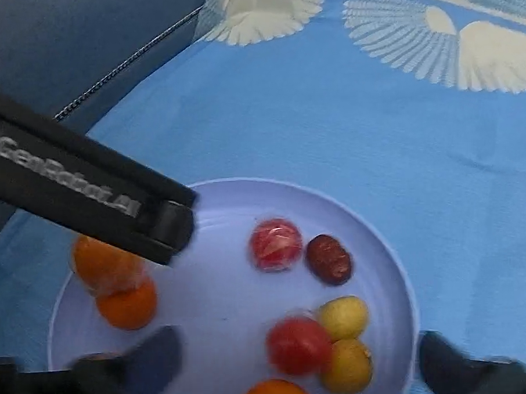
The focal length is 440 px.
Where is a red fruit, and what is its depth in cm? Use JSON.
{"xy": [298, 342], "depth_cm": 20.4}
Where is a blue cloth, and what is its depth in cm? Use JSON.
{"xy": [517, 209], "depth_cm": 28.8}
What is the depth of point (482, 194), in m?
0.300
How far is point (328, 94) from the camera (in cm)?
38.9
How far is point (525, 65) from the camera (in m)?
0.408
